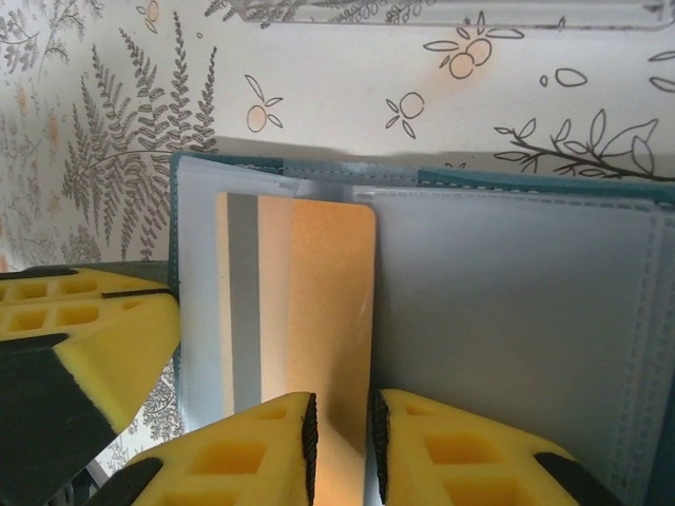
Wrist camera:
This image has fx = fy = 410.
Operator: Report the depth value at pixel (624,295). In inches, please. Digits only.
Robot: 2.5
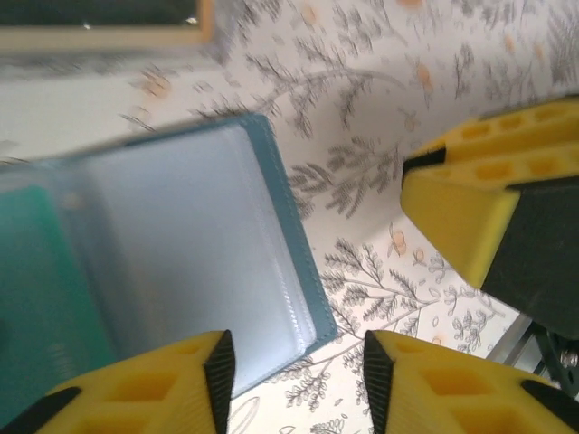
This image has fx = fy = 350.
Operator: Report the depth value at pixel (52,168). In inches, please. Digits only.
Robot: 4.5
